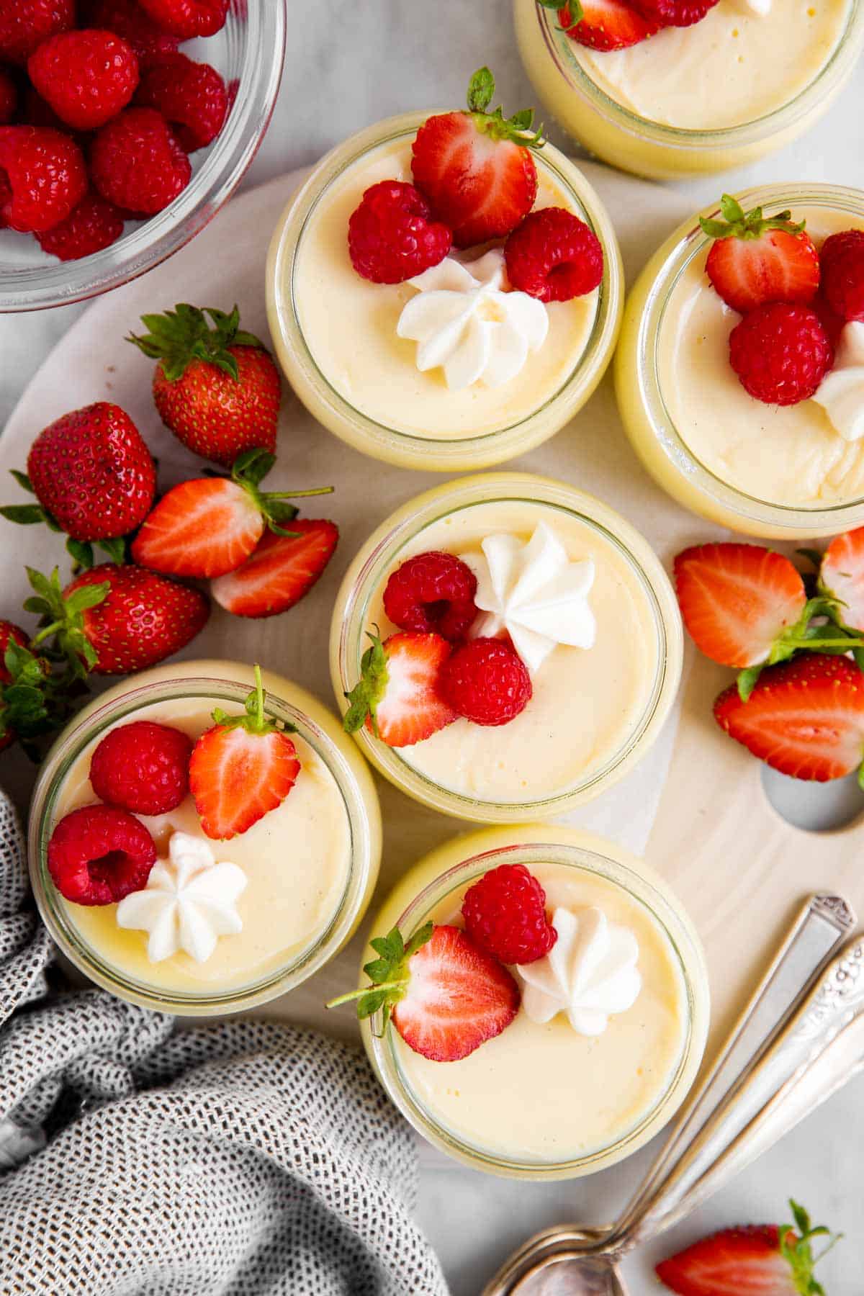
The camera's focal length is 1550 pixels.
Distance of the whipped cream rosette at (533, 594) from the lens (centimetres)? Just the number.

34.8

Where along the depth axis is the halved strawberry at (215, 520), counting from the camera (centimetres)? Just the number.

37.2

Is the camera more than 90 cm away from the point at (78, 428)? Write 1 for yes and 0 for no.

0

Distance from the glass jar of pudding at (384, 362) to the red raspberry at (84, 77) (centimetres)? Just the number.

8.8

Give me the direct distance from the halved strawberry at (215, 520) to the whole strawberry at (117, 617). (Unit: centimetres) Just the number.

3.3

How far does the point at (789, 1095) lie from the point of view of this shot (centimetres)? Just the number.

39.5

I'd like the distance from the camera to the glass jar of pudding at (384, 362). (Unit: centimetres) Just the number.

35.4

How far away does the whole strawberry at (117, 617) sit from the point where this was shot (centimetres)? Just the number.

37.0

